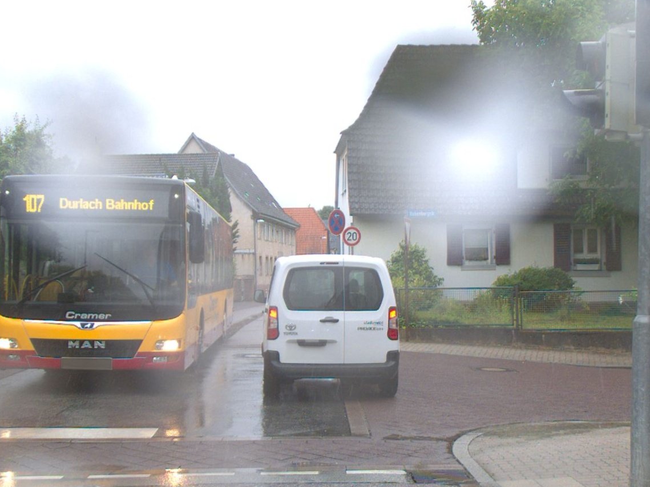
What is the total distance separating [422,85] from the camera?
33.4 m

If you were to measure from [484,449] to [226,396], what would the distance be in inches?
162

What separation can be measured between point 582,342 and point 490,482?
12.9 m

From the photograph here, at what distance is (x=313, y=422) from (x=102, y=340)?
3.03m

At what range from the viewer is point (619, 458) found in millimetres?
7832

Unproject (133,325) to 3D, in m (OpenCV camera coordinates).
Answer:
(-2.55, 1.04, 12.29)

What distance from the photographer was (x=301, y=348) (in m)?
11.6

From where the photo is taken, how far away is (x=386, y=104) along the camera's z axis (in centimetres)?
3286

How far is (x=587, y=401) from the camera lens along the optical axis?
12469mm

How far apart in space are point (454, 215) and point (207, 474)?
2256cm

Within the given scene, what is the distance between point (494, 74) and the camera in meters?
25.1

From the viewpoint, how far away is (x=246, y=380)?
37.7 feet

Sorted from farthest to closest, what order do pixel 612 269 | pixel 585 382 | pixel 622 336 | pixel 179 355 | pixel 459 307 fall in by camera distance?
pixel 612 269
pixel 459 307
pixel 622 336
pixel 585 382
pixel 179 355

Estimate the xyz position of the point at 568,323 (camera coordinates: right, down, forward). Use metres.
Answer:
(6.33, 1.99, 23.79)

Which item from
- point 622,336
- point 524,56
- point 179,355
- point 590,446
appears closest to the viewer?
point 524,56

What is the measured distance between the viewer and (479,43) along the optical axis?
628 centimetres

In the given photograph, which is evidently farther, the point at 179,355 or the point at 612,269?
the point at 612,269

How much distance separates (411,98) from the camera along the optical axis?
33.0 meters

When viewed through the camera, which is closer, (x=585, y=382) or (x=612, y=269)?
(x=585, y=382)

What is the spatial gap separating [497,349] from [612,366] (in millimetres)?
2436

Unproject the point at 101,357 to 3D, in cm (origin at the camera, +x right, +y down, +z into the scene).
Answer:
(-297, 144, 1226)

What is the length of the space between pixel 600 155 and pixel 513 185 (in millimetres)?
6855

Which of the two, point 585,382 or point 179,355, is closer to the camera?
point 179,355
